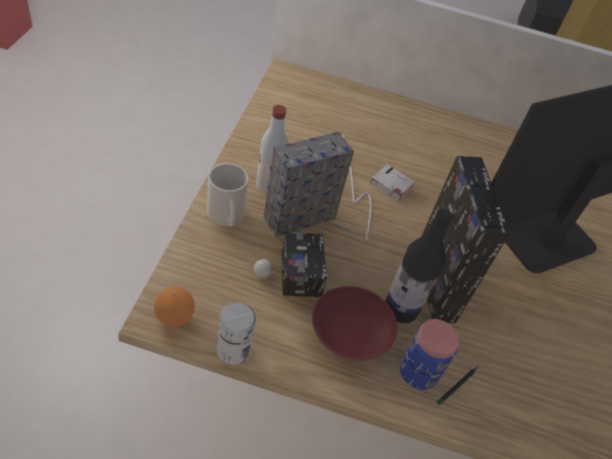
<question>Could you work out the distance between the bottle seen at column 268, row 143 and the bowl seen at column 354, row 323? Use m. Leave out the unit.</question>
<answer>0.44</answer>
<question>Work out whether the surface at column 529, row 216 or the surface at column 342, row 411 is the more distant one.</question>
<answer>surface at column 529, row 216</answer>
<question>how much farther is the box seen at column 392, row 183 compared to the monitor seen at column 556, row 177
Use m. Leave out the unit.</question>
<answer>0.24</answer>
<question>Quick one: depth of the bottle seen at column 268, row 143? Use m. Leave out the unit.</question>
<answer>1.43</answer>
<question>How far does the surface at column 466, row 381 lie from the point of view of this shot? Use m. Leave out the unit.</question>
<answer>1.28</answer>
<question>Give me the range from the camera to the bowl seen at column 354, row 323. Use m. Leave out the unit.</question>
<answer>1.33</answer>
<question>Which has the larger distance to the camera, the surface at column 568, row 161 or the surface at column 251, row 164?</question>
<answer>surface at column 251, row 164</answer>
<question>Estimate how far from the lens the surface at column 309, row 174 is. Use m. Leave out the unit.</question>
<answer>1.34</answer>
